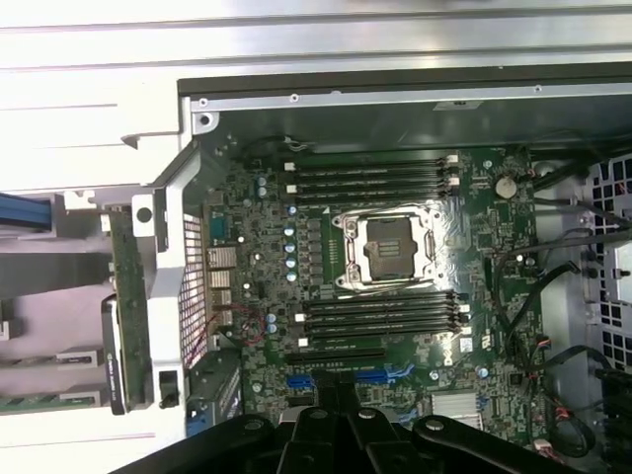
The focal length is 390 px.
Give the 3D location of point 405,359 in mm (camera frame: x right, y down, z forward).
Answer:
(84, 110, 362)

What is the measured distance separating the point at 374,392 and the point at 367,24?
35.9 cm

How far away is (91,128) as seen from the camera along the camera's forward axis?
378 millimetres

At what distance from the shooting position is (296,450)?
86mm

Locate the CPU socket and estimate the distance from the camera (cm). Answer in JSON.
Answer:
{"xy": [385, 247], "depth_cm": 36.1}

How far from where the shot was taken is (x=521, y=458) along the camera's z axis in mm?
85

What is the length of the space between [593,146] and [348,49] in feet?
0.821

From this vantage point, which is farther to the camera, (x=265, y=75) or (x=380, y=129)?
(x=380, y=129)

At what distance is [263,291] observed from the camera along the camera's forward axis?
1.156ft

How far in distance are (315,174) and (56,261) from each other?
0.735ft

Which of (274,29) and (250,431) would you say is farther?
(274,29)

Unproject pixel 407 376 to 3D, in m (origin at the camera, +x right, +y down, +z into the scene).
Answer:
(0.086, 0.126, 0.361)

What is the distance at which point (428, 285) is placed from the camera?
0.362 m

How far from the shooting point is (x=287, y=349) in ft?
1.178

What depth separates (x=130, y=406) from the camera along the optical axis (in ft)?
0.987

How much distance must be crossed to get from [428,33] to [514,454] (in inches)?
15.82

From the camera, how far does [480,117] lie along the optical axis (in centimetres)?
26.7

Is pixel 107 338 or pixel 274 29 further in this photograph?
pixel 274 29

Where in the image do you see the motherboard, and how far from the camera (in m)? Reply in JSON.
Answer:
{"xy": [494, 257], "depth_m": 0.366}
